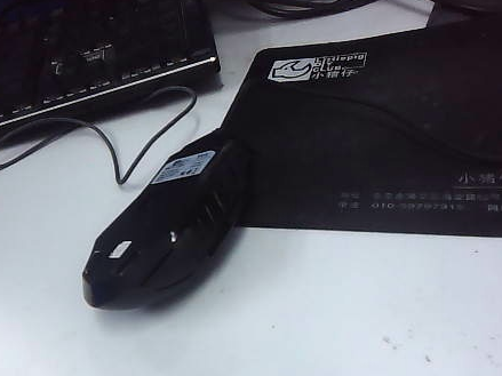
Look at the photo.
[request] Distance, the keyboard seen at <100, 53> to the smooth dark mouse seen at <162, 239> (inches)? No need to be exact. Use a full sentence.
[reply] Taking depth into account, the keyboard seen at <100, 53> and the smooth dark mouse seen at <162, 239> are 10 inches apart.
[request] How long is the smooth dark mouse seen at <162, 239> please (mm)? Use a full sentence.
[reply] The length of the smooth dark mouse seen at <162, 239> is about 108 millimetres.
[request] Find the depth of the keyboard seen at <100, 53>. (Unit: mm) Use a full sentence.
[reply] From where the picture was taken, the keyboard seen at <100, 53> is about 425 millimetres away.
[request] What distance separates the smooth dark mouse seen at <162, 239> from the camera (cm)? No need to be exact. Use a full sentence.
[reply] The smooth dark mouse seen at <162, 239> lies at roughly 23 centimetres from the camera.
